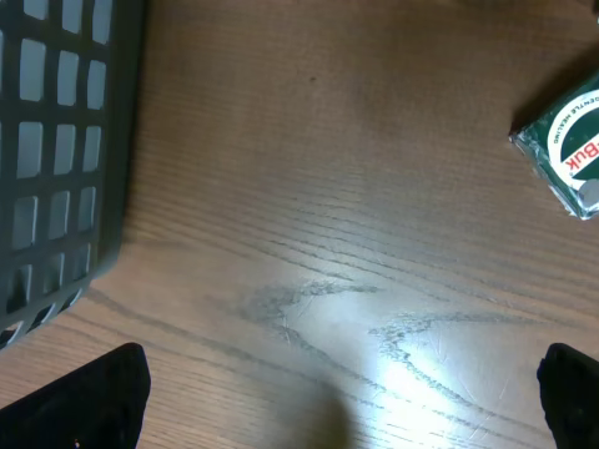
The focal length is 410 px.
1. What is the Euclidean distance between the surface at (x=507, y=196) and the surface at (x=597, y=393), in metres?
The distance is about 0.193 m.
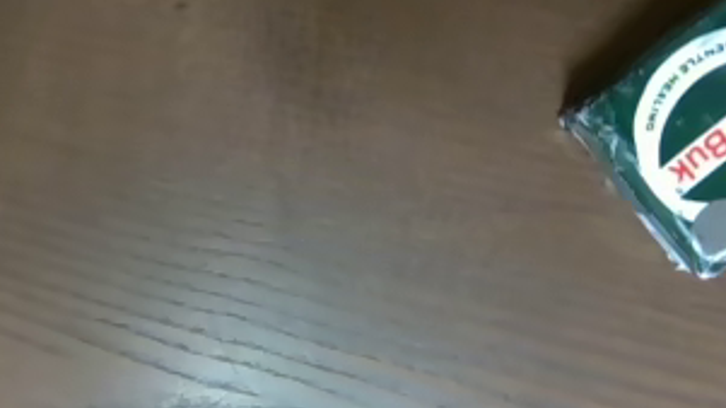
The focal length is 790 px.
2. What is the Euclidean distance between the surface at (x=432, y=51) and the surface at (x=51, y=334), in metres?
The distance is about 0.164 m.
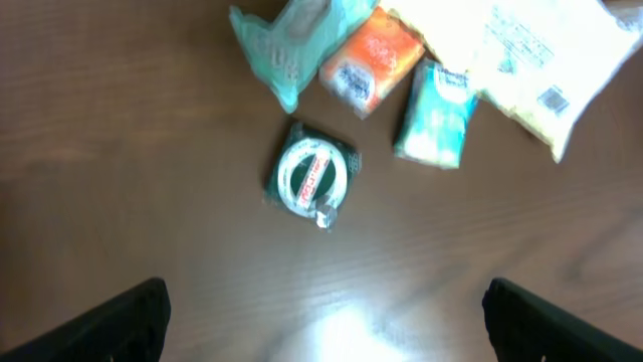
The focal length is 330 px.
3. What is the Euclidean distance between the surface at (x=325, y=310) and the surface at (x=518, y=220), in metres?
The distance is about 0.198 m.
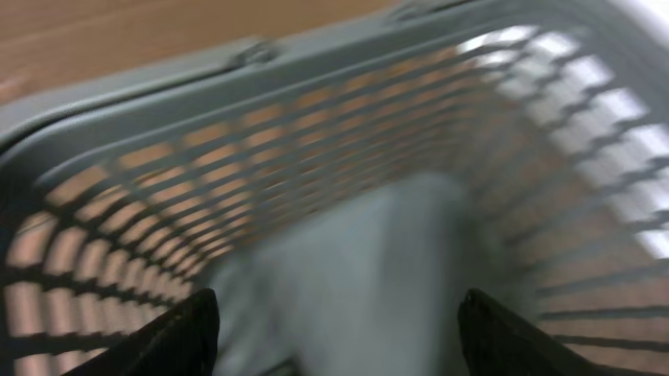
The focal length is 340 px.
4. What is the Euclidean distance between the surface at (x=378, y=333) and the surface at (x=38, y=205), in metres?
The distance is about 0.310 m.
